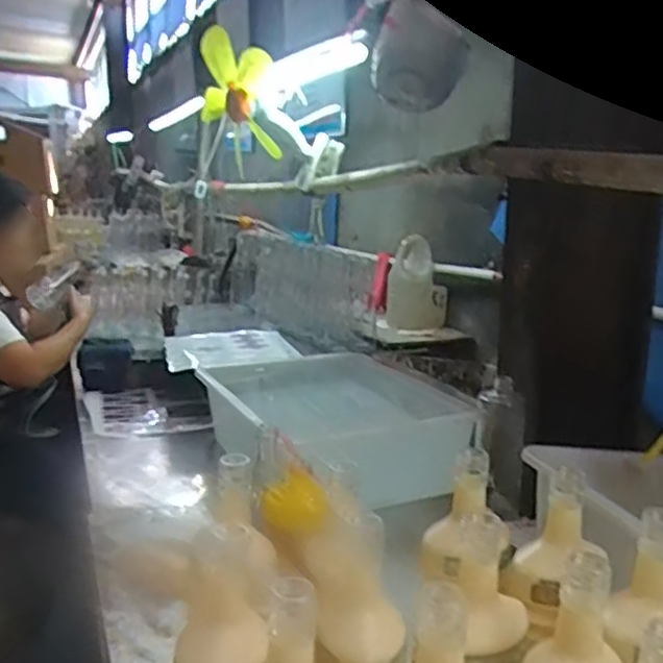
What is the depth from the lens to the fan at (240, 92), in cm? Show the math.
Opposite edges: (226, 31), (241, 178)
Real size across the view ~ 34.0 cm
Size in pixels = sqrt((241 - 226)**2 + (178 - 31)**2) = 148 px
Focal length ~ 700 px
Distance from the camera = focal length * real size / size in pixels = 700 * 34.0 / 148 = 160.8 cm
